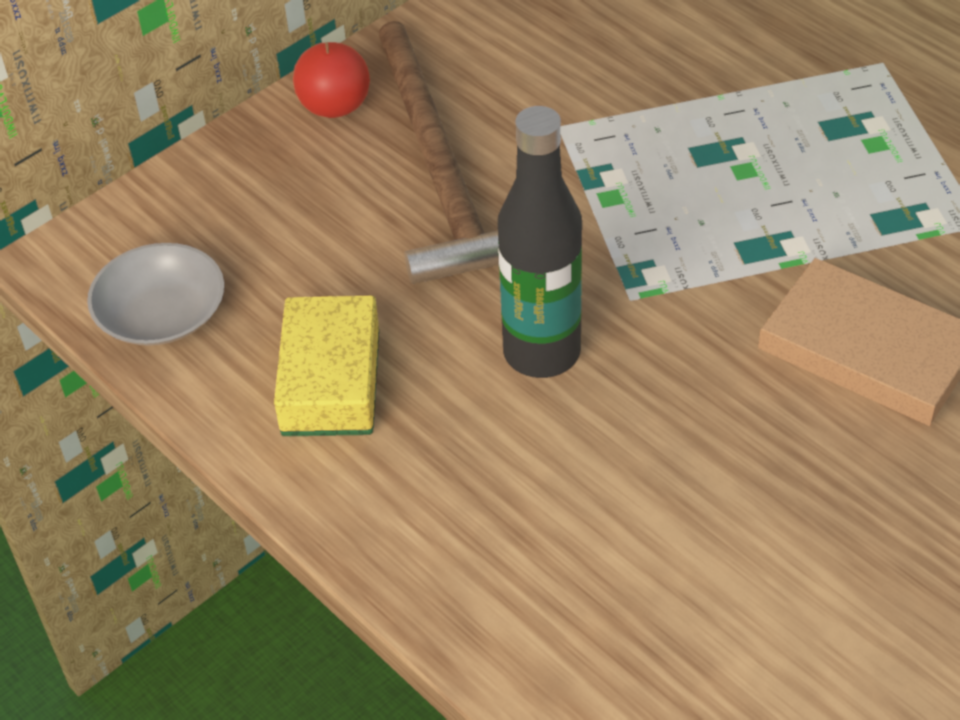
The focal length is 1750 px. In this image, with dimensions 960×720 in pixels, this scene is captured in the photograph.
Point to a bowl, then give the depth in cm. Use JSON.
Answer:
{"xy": [155, 293], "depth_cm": 138.5}

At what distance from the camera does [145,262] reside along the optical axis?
1.392 m

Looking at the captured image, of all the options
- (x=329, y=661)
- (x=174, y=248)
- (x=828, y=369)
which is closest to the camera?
(x=828, y=369)

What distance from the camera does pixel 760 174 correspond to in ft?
4.765

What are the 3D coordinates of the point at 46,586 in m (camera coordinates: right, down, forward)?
(-0.500, 0.261, 2.017)

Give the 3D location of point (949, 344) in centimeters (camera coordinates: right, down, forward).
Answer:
(34.8, -1.1, 129.4)

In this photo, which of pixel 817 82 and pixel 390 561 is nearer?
pixel 390 561

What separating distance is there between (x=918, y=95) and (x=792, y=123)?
0.116m

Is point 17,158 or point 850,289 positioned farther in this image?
point 17,158

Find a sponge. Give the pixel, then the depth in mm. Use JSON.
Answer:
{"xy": [327, 366], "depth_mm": 1282}

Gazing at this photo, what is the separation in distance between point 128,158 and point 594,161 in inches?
20.28

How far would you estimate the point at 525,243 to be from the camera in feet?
3.980

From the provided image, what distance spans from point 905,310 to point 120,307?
1.990 feet

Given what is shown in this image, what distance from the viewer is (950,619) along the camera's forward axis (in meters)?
1.169

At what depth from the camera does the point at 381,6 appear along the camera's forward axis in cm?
187.4

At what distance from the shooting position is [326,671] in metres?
2.198

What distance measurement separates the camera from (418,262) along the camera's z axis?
136.8 centimetres

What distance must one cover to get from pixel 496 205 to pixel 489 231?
0.030 meters

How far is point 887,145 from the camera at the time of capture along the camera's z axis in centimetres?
146.9
